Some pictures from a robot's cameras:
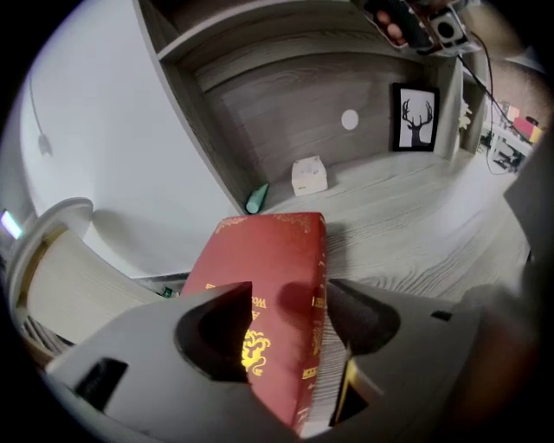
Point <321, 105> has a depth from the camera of 22.8cm.
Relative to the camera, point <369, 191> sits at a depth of 22.1cm.
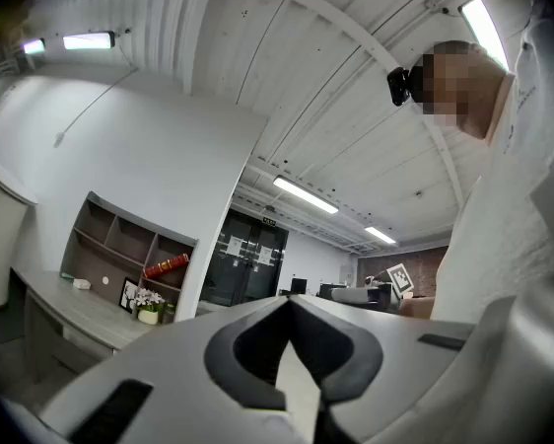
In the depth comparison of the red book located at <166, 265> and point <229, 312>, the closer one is point <229, 312>.
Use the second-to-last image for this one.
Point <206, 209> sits 39.8cm from the camera.
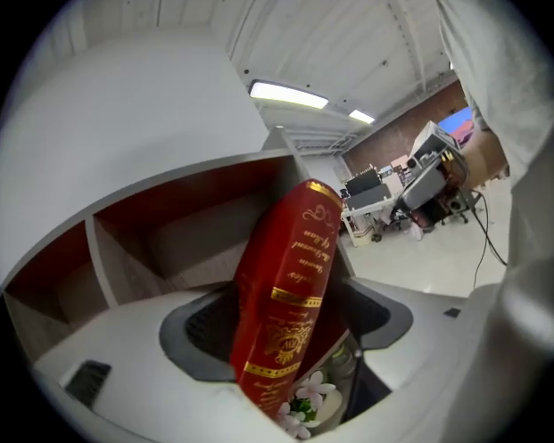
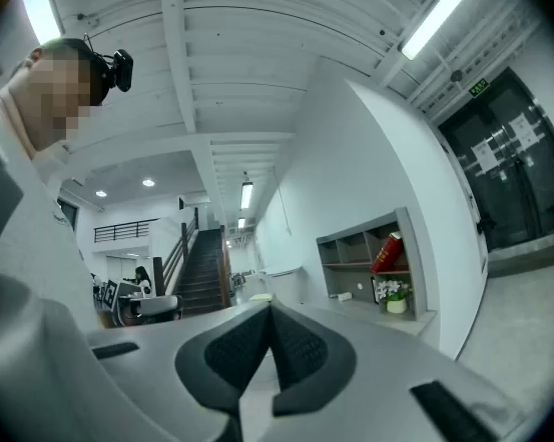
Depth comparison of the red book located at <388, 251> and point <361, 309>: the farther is point <361, 309>.
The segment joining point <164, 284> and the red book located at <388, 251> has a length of 377.2cm.
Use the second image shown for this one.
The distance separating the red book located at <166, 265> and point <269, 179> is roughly 218.5cm.
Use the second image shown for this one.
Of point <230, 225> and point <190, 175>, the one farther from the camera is point <230, 225>.
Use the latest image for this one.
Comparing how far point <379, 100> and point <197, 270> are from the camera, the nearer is point <379, 100>.
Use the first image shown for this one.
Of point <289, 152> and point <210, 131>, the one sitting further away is point <289, 152>.
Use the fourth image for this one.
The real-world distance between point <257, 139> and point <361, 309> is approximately 221.8cm.
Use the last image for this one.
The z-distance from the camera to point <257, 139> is 194.2cm.
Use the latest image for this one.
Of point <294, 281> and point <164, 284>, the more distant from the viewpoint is point <164, 284>.
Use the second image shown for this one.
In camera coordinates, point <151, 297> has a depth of 65.2cm.
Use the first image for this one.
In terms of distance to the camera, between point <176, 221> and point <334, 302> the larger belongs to point <176, 221>.
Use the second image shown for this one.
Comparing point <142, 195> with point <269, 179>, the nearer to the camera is point <142, 195>.
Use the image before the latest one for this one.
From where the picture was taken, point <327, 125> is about 286.9cm away.
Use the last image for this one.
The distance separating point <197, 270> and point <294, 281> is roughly 325.5cm.
